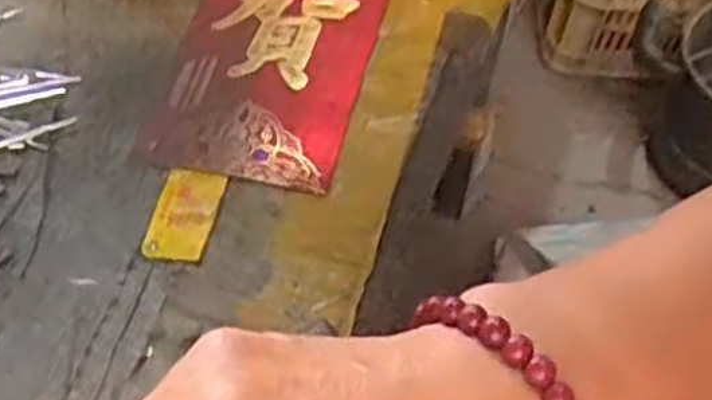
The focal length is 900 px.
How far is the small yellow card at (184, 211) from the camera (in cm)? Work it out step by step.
Endpoints: (199, 172), (168, 261)
Physical span ≈ 3.8 cm
Span in pixels = √((199 − 168)² + (261 − 172)²) = 94 px
Depth = focal length × physical span / span in pixels = 900 × 3.8 / 94 = 36.4 cm
